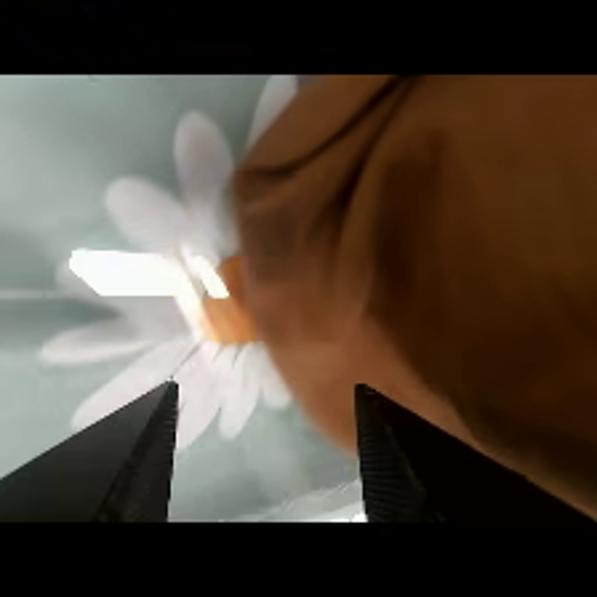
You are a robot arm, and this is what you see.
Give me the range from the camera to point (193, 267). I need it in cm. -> 16.9 centimetres.
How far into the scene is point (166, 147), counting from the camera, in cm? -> 14.4 centimetres.
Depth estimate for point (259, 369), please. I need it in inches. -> 8.4 inches.
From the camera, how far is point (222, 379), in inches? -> 8.0 inches.
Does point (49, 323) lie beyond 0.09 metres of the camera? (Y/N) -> Y.
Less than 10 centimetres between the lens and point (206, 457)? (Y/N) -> N.
